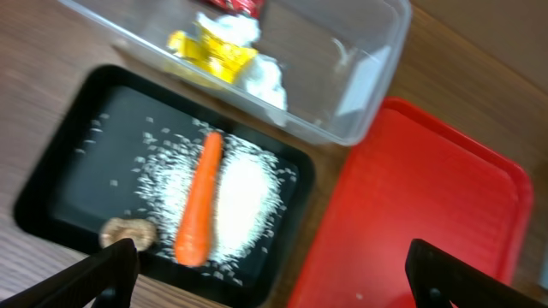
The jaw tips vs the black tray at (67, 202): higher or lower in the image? lower
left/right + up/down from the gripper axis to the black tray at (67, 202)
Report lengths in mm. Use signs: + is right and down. [-229, 109]
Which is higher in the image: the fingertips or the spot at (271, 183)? the spot at (271, 183)
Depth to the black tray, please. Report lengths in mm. 304
